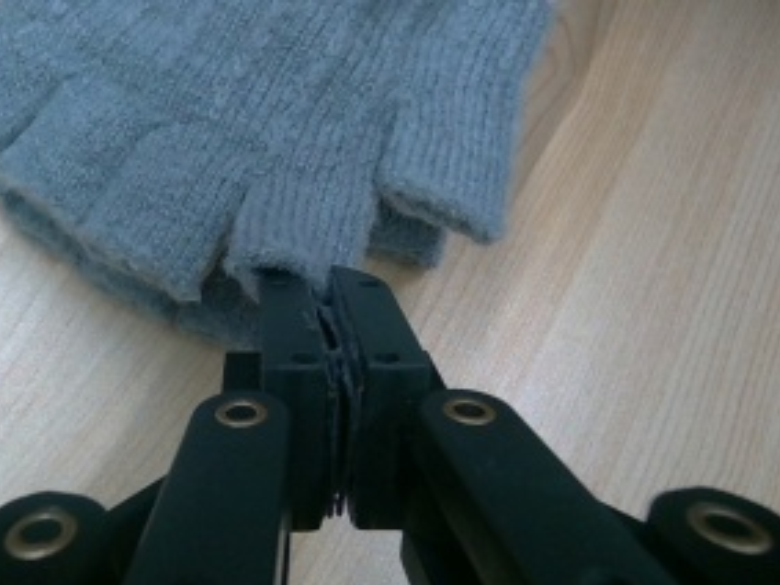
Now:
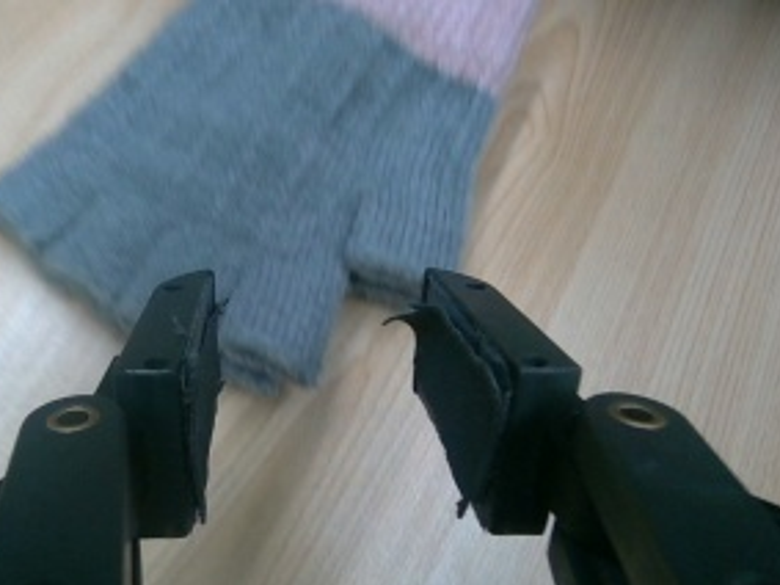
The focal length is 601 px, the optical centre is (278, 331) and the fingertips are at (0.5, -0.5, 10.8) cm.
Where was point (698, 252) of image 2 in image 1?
[739, 199]
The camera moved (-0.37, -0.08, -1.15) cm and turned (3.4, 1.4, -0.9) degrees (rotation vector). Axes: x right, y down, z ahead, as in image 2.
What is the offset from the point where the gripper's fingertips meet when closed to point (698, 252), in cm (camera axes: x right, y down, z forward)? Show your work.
In image 1: (739, 199)
Lens distortion: small
With the camera's turn undone = (739, 199) rotated by (-3.4, -1.4, 0.9) degrees = (713, 245)
Disparity in x = 713 - 698 = 15 px
Pixels from centre = 713 - 278 = 435 px
Depth = (focal length * move right - pixels from centre * move ahead) / disparity = (601 * (-0.37) - 435 * (-1.15)) / 15 = (-222.37 - (-500.25)) / 15 = 277.88 / 15 = 18.5 cm
Right of the camera ≈ 13.1 cm
Down from the camera ≈ -2.5 cm
From the fingertips = (right, down, depth) - fingertips = (13.1, -2.5, 18.5) - (0.5, -0.5, 10.8) = (12.6, -2.0, 7.7) cm
Between the fingers? no
